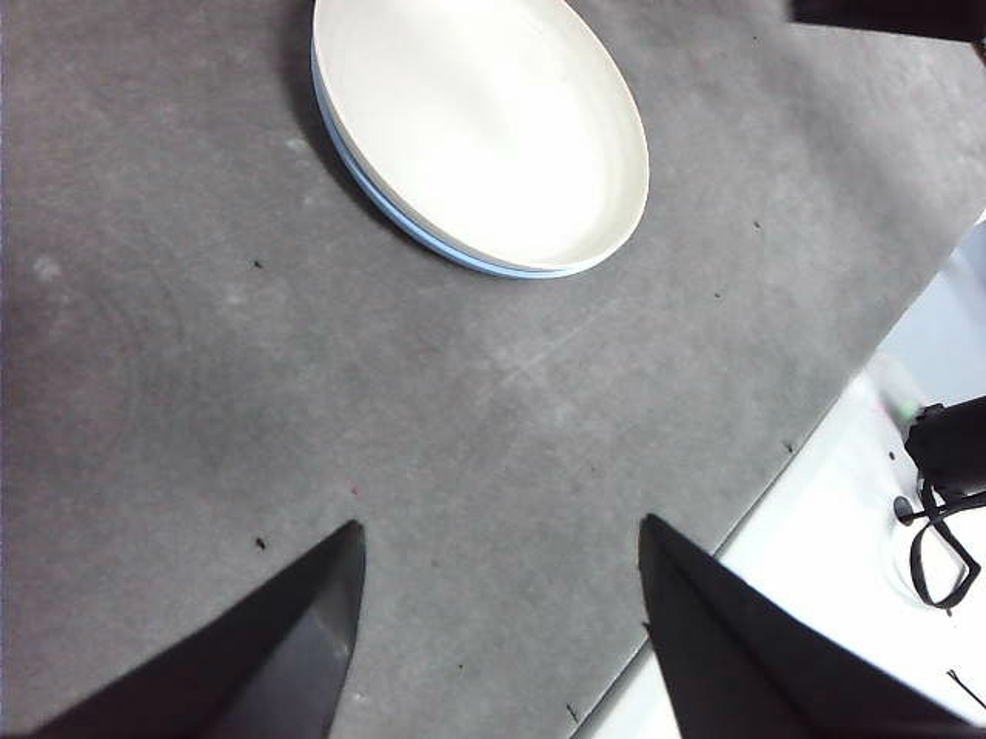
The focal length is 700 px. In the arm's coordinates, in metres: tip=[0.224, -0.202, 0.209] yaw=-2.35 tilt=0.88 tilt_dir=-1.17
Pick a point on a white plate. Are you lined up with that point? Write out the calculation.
White plate: at (487, 114)
Where the gripper would land if lowered straight down: (307, 629)
Offset right in the image ≈ 0.068 m
Offset up in the image ≈ 0.282 m
Image right, in the arm's axes = (cos(yaw), sin(yaw)) = (cos(-2.35), sin(-2.35)) = (-0.703, -0.711)
Image up, in the arm's axes = (-sin(yaw), cos(yaw)) = (0.711, -0.703)
Move = offset right × image right + offset up × image up = 0.068 × (-0.703, -0.711) + 0.282 × (0.711, -0.703) = (0.153, -0.247) m
Target = tip + move = (0.224, -0.202) + (0.153, -0.247) = (0.377, -0.449) m
Distance to move = √(0.153² + (-0.247)²) = 0.291 m
Lined up (within 0.02 m)? 0.291 ≥ 0.02, so no
